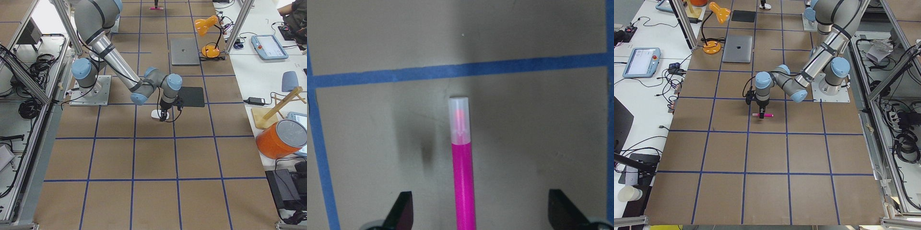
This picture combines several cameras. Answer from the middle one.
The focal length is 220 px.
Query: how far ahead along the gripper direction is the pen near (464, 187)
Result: 0.6 in in the pointing direction.
